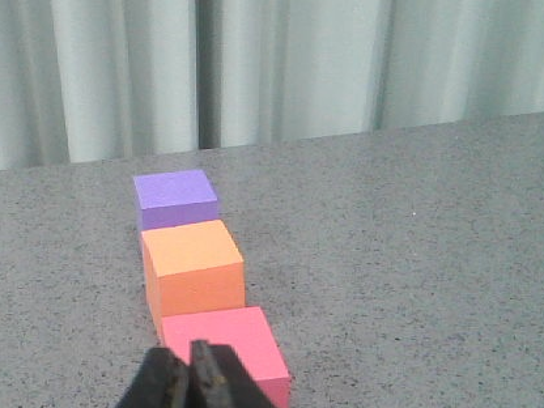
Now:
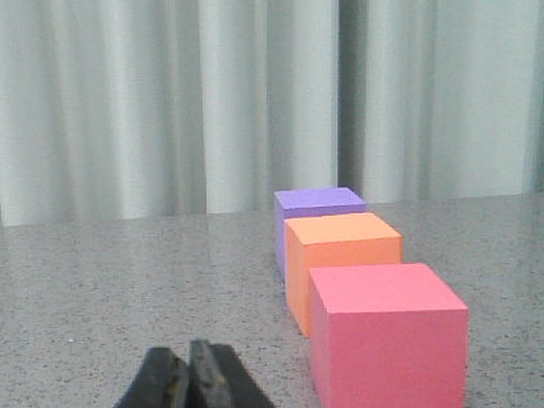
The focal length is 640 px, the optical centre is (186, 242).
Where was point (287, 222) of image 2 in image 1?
[143, 236]
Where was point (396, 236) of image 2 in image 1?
[240, 260]
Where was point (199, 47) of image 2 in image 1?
out of view
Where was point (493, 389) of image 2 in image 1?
[313, 403]
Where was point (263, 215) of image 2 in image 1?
[126, 165]
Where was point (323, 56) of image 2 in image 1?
[179, 2]
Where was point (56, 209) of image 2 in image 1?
out of view
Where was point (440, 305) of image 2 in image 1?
[268, 373]
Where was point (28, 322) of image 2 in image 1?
out of view
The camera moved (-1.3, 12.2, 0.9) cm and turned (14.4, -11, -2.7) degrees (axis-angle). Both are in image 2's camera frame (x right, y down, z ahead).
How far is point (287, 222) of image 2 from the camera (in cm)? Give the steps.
Match in image 1: (143, 236)
Lens distortion: small
With the camera's turn undone = (143, 236) rotated by (-14.4, 11, 2.7) degrees = (264, 402)
Shift in y = 402 - 222 = 180 px
Pixels from centre = 402 - 242 = 160 px
Depth = (focal length * move down - pixels from centre * move ahead) / shift = (640 * 12.2 - 160 * 0.9) / 180 = (7808 - 144) / 180 = 7664 / 180 = 42.6 cm
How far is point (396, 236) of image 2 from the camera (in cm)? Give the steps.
Match in image 1: (240, 260)
Lens distortion: small
With the camera's turn undone = (240, 260) rotated by (-14.4, 11, 2.7) degrees = (368, 436)
Shift in y = 436 - 236 = 200 px
Pixels from centre = 436 - 242 = 194 px
Depth = (focal length * move down - pixels from centre * move ahead) / shift = (640 * 12.2 - 194 * 0.9) / 200 = (7808 - 174.6) / 200 = 7633.4 / 200 = 38.2 cm
